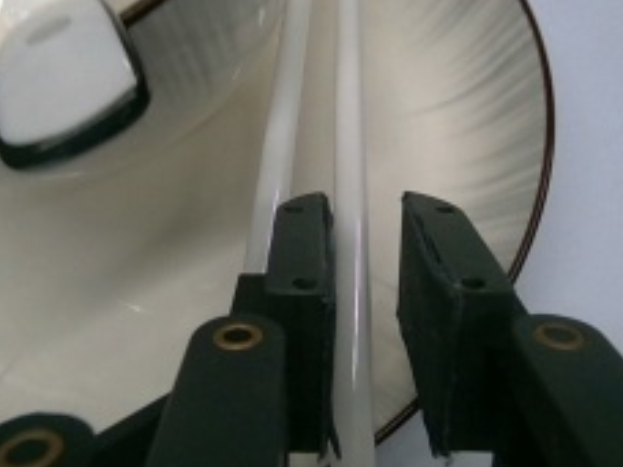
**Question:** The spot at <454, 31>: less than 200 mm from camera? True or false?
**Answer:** True

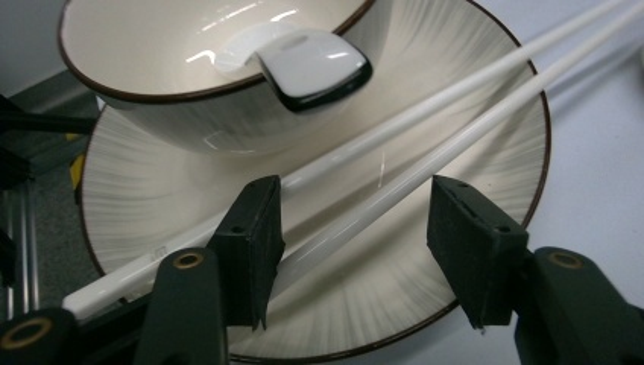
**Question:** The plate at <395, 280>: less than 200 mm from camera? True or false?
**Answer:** True

